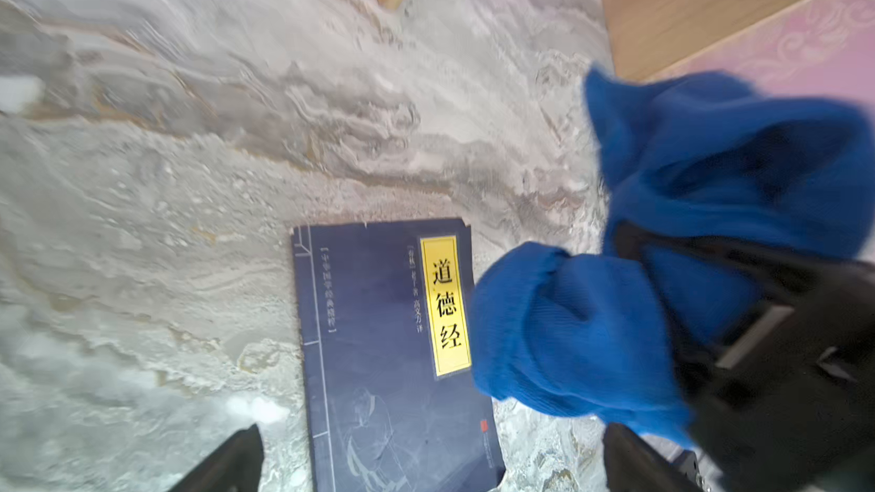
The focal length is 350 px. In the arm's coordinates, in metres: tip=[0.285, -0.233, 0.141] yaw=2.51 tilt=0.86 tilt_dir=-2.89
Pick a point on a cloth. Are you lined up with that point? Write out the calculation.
Cloth: at (722, 160)
Spot straight below the gripper: (289, 368)
Error right in the image ≈ 0.109 m
Error up in the image ≈ 0.086 m
Image right, in the arm's axes = (cos(yaw), sin(yaw)) = (cos(2.51), sin(2.51)) = (-0.807, 0.590)
Image up, in the arm's axes = (-sin(yaw), cos(yaw)) = (-0.590, -0.807)
Move = error right · image right + error up · image up = 0.109 · (-0.807, 0.590) + 0.086 · (-0.590, -0.807) = (-0.139, -0.005) m
New position = tip + move = (0.285, -0.233) + (-0.139, -0.005) = (0.146, -0.238) m
Distance to move = √((-0.139)² + (-0.005)²) = 0.139 m
Lined up (within 0.02 m)? 0.139 ≥ 0.02, so no
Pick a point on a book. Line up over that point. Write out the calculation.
Book: at (407, 455)
Spot straight below the gripper: (289, 368)
Error right in the image ≈ 0.079 m
Error up in the image ≈ -0.061 m
Image right, in the arm's axes = (cos(yaw), sin(yaw)) = (cos(2.51), sin(2.51)) = (-0.807, 0.590)
Image up, in the arm's axes = (-sin(yaw), cos(yaw)) = (-0.590, -0.807)
Move = error right · image right + error up · image up = 0.079 · (-0.807, 0.590) + (-0.061) · (-0.590, -0.807) = (-0.028, 0.096) m
New position = tip + move = (0.285, -0.233) + (-0.028, 0.096) = (0.257, -0.137) m
Distance to move = √((-0.028)² + 0.096²) = 0.100 m
Lined up before moving (within 0.02 m)? 0.100 ≥ 0.02, so no
